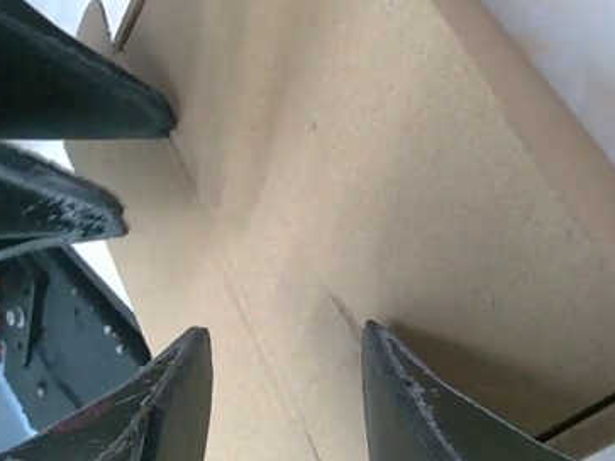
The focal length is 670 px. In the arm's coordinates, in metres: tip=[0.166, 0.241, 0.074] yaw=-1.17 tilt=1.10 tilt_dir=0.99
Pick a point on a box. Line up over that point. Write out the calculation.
Box: at (370, 160)
Spot straight below the gripper: (330, 333)
Gap right in the image ~ 0.013 m
Gap up in the image ~ 0.040 m
Image right, in the arm's axes = (cos(yaw), sin(yaw)) = (cos(-1.17), sin(-1.17)) = (0.390, -0.921)
Image up, in the arm's axes = (-sin(yaw), cos(yaw)) = (0.921, 0.390)
Move = gap right * image right + gap up * image up = 0.013 * (0.390, -0.921) + 0.040 * (0.921, 0.390) = (0.042, 0.004) m
New position = tip + move = (0.166, 0.241) + (0.042, 0.004) = (0.208, 0.245) m
Distance to move = sqrt(0.042**2 + 0.004**2) = 0.042 m
Lined up before moving (within 0.02 m)? 0.042 >= 0.02, so no
